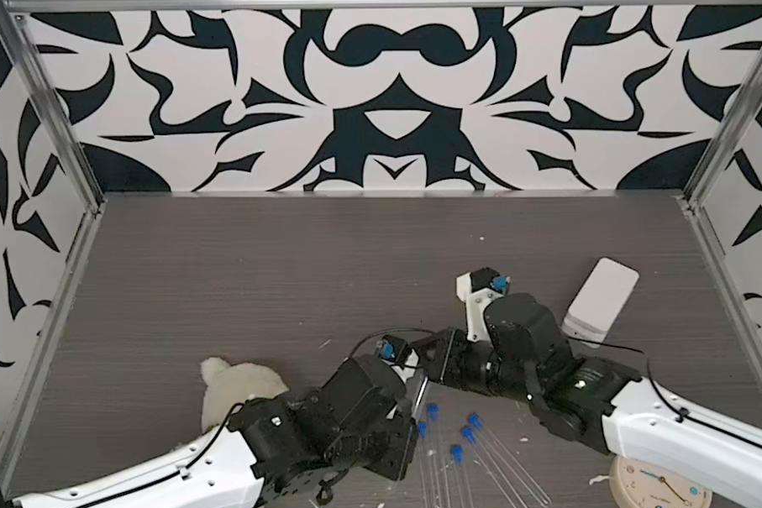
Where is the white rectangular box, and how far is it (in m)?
(606, 288), 1.036 m
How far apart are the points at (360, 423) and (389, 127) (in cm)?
68.7
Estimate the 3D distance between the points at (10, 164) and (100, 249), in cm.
22.4
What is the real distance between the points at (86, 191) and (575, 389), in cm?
99.9
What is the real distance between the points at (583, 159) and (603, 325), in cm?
38.1
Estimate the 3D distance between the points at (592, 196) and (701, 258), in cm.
23.4
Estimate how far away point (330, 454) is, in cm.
60.4
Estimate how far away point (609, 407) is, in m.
0.58
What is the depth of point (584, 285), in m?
1.03
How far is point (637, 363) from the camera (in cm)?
61.5
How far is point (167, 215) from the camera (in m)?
1.25
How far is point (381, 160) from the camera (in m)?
1.22
